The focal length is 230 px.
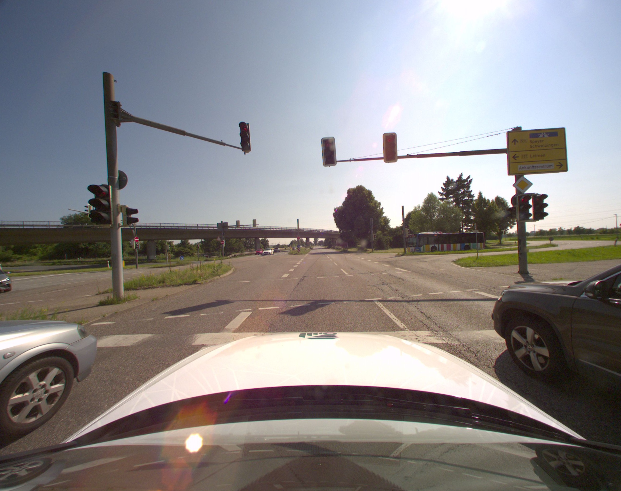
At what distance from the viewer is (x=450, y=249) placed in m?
33.6

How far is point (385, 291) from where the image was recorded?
24.4ft

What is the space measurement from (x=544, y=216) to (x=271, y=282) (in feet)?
40.3

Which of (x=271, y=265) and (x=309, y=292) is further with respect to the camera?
(x=271, y=265)

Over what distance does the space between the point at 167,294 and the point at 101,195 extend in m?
3.40

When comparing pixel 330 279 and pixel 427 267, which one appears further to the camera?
pixel 427 267

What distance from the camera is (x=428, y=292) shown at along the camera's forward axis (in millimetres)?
7270

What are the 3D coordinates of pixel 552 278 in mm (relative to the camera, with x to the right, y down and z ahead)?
(2985, 430, 2923)

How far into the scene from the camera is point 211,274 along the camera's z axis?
1201 centimetres

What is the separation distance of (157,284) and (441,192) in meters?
66.2

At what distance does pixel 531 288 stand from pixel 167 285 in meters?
11.1

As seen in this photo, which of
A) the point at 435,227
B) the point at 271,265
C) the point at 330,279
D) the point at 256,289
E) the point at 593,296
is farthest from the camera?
the point at 435,227

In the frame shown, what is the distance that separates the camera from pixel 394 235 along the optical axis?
78360 millimetres

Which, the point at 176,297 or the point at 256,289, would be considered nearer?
the point at 176,297

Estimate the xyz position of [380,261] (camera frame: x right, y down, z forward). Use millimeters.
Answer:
(5640, 1500, 19921)

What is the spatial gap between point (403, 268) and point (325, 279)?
20.2ft

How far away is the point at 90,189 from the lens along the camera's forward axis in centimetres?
643

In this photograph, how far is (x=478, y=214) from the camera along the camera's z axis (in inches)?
2001

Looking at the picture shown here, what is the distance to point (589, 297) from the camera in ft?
6.94

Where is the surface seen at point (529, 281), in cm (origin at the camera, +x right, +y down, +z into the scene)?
(276, 47, 299)

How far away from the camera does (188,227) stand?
52663 millimetres

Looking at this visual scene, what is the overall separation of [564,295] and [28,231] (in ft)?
182

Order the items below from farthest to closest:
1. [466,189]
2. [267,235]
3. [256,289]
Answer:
1. [267,235]
2. [466,189]
3. [256,289]
